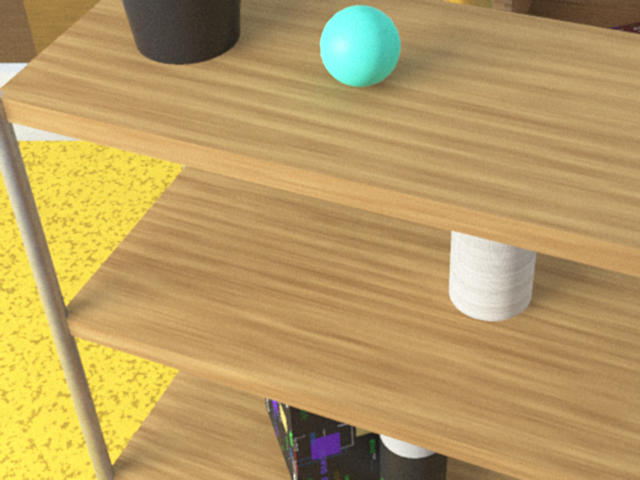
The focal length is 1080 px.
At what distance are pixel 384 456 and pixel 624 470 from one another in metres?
0.180

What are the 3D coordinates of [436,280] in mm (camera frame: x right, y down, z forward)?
(72, 25, 670)

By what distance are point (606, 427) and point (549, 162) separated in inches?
6.66

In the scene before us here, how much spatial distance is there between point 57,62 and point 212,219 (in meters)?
0.182

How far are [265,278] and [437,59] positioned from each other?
0.633ft

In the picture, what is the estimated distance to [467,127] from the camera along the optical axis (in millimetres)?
514

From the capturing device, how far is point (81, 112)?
1.772 feet

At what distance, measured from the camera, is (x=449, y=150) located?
50.1 centimetres

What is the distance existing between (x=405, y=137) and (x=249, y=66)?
0.339 feet

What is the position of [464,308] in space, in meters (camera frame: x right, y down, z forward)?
(0.087, 0.041, 0.645)

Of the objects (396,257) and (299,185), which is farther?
(396,257)

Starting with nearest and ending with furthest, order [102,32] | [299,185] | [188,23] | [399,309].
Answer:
[299,185]
[188,23]
[102,32]
[399,309]

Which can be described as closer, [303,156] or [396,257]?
[303,156]

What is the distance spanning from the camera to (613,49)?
0.559m

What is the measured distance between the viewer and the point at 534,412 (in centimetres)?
58.9

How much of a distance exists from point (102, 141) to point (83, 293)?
163 mm

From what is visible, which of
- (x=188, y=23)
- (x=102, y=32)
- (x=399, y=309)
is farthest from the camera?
(x=399, y=309)

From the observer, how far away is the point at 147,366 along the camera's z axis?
42.75 inches

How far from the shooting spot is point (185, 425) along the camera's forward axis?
0.801 meters

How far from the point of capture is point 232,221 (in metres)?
0.722

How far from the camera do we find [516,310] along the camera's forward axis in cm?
64.0

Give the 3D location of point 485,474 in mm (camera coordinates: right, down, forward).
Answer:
(116, 164, 754)
